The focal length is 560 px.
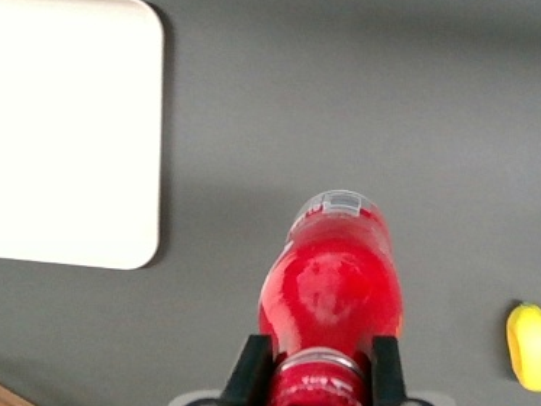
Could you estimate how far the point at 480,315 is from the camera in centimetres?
55.5

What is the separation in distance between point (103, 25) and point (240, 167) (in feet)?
0.614

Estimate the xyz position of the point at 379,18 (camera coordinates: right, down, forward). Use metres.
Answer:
(0.101, -0.174, 0.508)

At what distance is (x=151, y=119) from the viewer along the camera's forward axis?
565 millimetres

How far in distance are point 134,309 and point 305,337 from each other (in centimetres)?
49.0

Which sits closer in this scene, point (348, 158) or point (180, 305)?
point (348, 158)

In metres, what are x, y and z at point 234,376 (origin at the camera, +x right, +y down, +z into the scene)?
(-0.008, 0.039, 0.131)

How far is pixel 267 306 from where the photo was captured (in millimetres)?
176

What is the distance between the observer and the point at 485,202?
529 millimetres

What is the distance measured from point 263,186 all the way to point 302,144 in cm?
5.8

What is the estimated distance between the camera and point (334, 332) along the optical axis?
0.153 meters

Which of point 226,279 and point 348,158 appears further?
point 226,279

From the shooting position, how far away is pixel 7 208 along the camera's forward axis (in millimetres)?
608

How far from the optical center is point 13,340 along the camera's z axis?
643mm

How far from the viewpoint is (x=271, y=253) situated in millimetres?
576

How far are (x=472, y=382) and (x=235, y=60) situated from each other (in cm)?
40.9

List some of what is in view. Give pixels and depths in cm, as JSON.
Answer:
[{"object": "coke bottle", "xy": [329, 292], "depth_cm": 16.4}, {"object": "tray", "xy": [10, 125], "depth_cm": 58.9}]

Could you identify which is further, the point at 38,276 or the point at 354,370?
the point at 38,276
